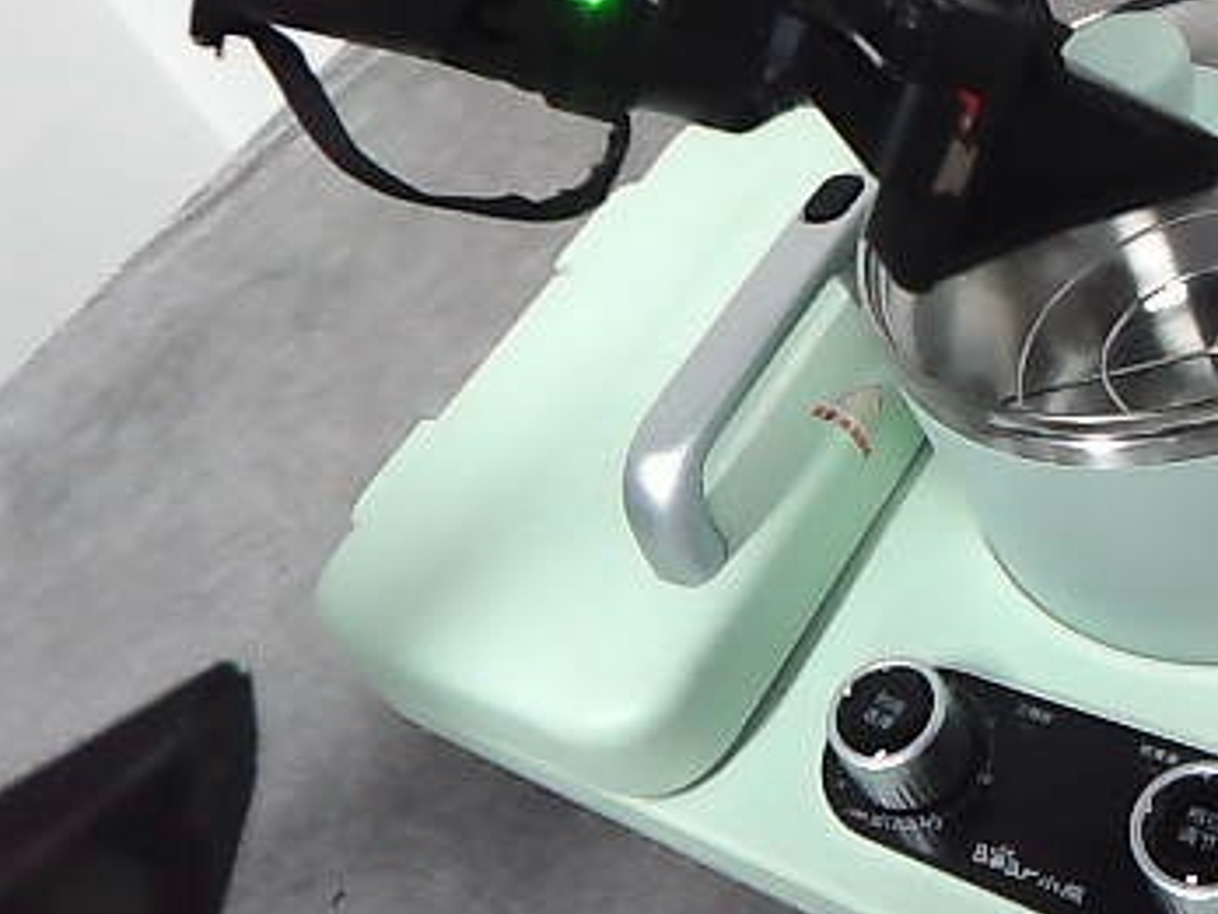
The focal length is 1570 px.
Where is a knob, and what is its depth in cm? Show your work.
Location: (904, 740)
Edge pixels: (848, 681), (957, 790)
Span in the image = sqrt((957 - 848)^2 + (790 - 681)^2) = 154 px
Real span: about 3.8 cm
Depth = focal length * real span / span in the image = 1570 * 3.8 / 154 = 38.7 cm
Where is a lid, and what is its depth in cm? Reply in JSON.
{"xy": [1184, 327], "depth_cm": 38.4}
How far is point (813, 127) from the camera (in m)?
0.573
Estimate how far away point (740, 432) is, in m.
0.447
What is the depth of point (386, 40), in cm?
30.1
